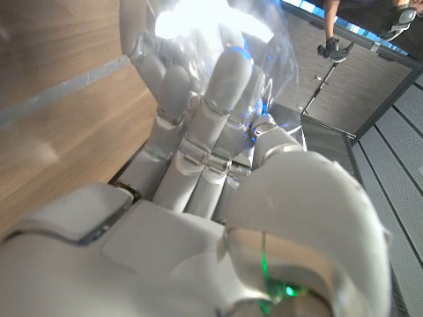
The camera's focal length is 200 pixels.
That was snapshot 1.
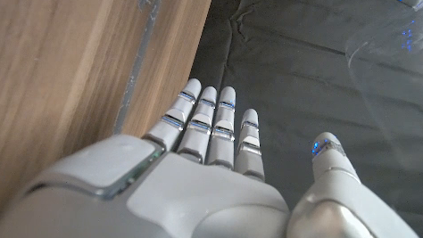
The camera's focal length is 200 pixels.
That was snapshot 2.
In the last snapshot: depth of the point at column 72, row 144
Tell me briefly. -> 0.19 m, roughly.
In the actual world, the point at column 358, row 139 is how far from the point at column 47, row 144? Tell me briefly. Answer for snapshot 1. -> Around 2.81 m.
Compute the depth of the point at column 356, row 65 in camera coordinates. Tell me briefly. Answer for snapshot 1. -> Somewhere near 1.95 m.
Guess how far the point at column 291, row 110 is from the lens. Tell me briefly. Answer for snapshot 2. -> About 0.52 m from the camera.
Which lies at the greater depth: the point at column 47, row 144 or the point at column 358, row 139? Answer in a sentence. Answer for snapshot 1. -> It would be the point at column 358, row 139.
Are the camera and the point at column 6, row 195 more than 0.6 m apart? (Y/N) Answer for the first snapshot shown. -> N
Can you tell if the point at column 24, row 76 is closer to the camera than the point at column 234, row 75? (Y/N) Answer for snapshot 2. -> Y
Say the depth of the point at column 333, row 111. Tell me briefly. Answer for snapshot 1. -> Roughly 2.24 m.
